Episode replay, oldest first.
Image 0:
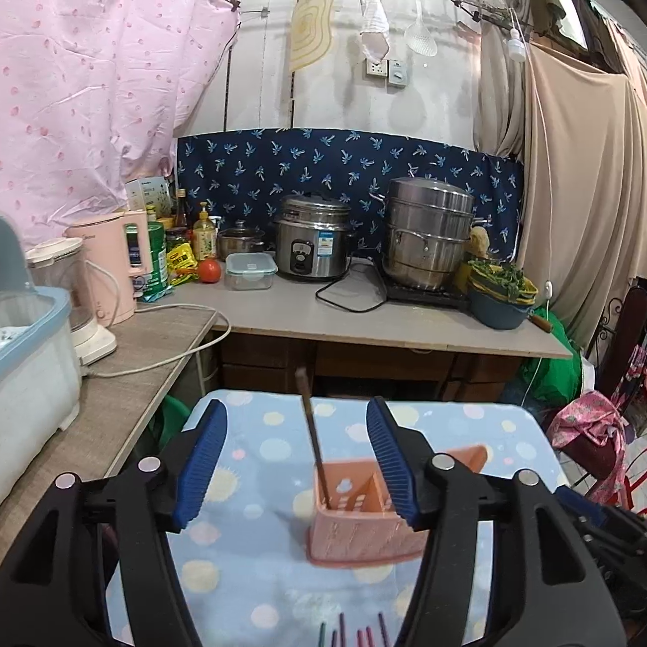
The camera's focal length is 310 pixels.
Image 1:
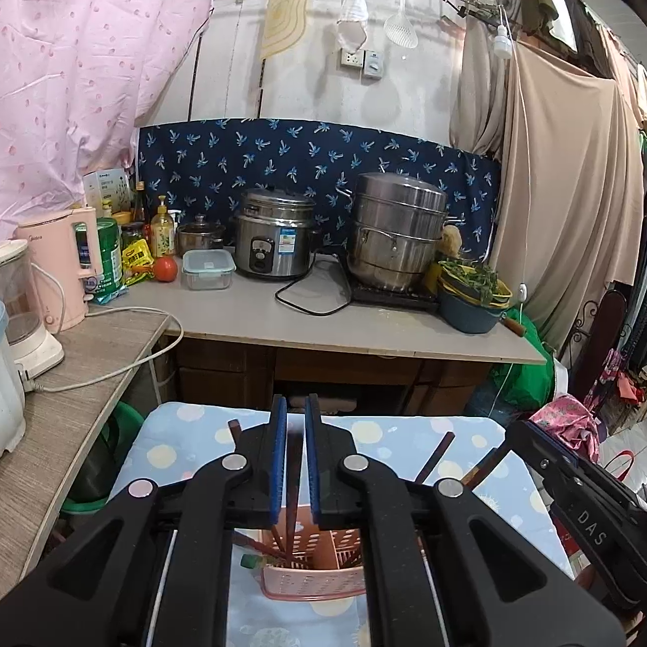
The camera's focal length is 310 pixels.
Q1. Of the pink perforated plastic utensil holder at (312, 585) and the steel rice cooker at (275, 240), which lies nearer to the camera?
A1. the pink perforated plastic utensil holder

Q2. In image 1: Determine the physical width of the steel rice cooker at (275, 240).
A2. 23.1 centimetres

